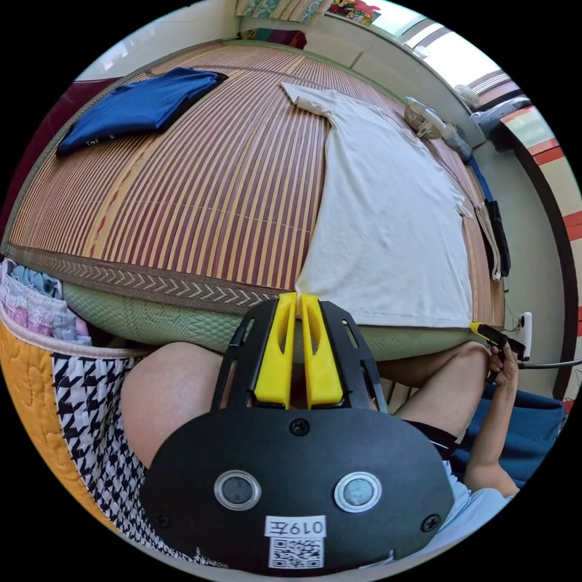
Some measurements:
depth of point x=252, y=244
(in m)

0.275 metres

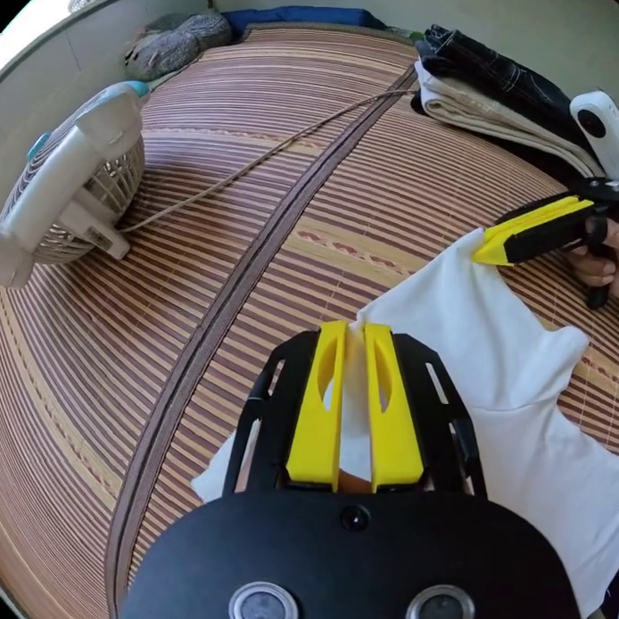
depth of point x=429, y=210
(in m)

0.287 metres

